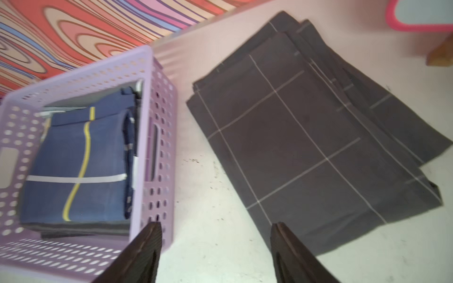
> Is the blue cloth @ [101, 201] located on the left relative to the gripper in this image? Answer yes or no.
Yes
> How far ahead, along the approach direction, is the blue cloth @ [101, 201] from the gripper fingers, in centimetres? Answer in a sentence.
The axial distance from the jaws to the blue cloth @ [101, 201] is 9 centimetres.
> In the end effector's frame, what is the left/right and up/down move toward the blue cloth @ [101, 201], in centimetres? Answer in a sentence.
The alignment correction needed for the blue cloth @ [101, 201] in the gripper's frame is 16 centimetres to the left and 7 centimetres down.
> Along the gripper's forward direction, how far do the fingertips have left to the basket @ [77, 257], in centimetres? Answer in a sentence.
Measured along the approach axis, the fingertips are short of the basket @ [77, 257] by 5 centimetres.
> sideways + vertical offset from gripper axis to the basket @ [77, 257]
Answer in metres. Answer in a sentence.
The alignment correction needed for the basket @ [77, 257] in gripper coordinates is 0.18 metres to the left and 0.13 metres down.
